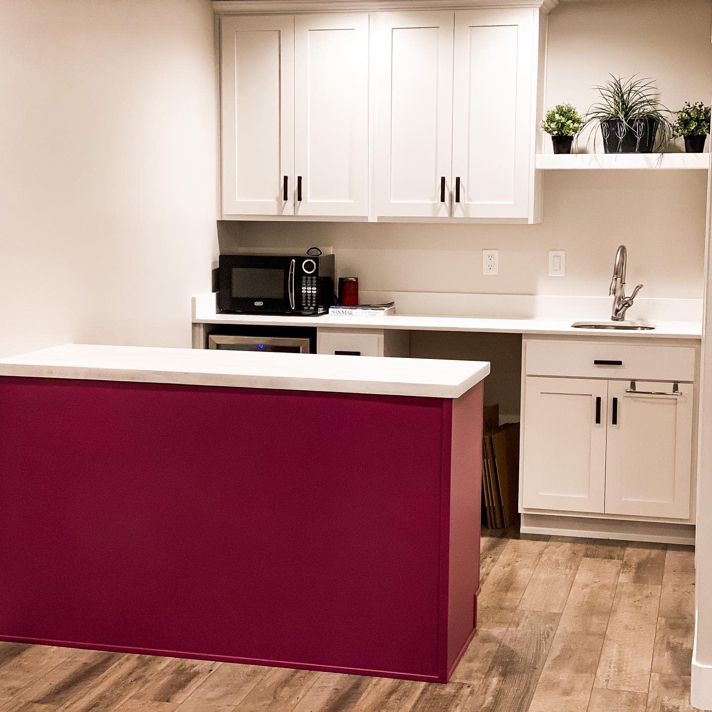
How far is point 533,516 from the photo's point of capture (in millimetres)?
4090

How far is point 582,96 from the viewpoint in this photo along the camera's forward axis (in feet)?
14.1

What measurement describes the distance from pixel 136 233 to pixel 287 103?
3.46ft

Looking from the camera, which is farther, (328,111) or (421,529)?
(328,111)

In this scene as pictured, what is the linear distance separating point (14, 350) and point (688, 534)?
2.65 meters

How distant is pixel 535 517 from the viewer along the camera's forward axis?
4.09m

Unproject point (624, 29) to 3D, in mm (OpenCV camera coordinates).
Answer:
(1140, -1386, 4211)

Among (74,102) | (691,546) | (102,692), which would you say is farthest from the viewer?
(691,546)

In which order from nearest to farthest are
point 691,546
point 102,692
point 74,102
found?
point 102,692 → point 74,102 → point 691,546

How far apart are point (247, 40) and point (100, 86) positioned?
3.66ft

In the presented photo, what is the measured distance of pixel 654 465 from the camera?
3.89 m

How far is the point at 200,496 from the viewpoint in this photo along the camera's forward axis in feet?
8.97

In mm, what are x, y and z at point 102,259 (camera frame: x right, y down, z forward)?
(-875, -334, 3420)

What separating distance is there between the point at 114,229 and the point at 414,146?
4.55ft

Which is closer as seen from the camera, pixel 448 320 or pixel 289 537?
pixel 289 537

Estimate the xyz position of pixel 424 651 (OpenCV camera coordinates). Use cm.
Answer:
(18, 79, 263)

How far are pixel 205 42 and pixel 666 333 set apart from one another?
2.27m

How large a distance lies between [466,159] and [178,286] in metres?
1.31

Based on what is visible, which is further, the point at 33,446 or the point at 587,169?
the point at 587,169

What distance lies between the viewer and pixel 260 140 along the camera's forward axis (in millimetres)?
4359

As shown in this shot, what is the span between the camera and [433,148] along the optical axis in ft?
13.8

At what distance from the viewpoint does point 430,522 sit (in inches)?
102

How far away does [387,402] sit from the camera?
2.58 metres
